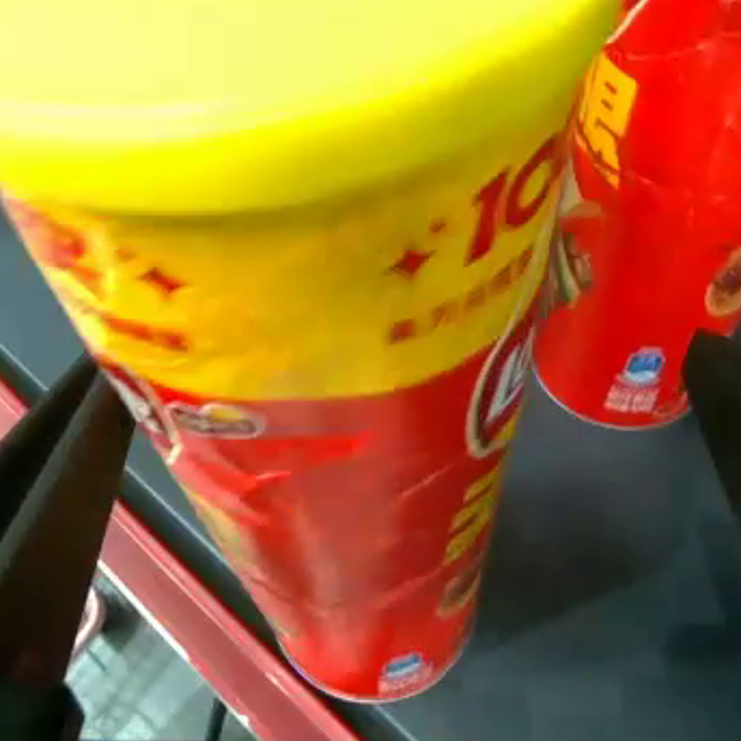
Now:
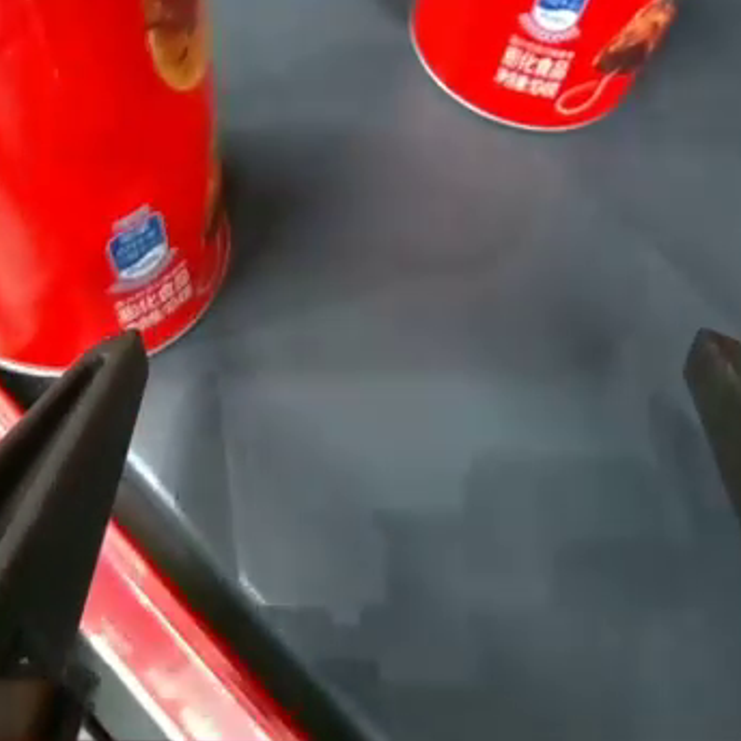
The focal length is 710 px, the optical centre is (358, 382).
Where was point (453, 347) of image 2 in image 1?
[615, 617]
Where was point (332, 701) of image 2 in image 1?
out of view
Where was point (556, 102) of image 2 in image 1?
[653, 413]
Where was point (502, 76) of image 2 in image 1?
[609, 404]
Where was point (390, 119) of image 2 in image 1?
[532, 440]
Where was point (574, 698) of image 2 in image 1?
out of view
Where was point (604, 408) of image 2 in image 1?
out of view
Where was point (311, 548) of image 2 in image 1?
out of view
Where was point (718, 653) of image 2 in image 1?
out of view
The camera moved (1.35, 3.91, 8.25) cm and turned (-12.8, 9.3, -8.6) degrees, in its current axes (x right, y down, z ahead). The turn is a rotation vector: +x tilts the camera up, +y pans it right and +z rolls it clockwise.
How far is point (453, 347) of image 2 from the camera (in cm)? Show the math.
Match in image 1: (615, 617)
Lens distortion: small
Corrected for the turn = (615, 617) rotated by (12.8, -9.3, 8.6) degrees = (459, 469)
Shift in y = 469 − 347 = 122 px
Pixels from centre = 469 − 382 = 87 px
Depth = (focal length × move down − pixels from centre × move ahead) / shift = (710 × 3.91 − 87 × 8.25) / 122 = (2776.1 − 717.75) / 122 = 2058.35 / 122 = 16.9 cm
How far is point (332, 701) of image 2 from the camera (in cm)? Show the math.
Match in image 1: out of view, so can't triangulate
Depth by eye ≈ 13.4 cm
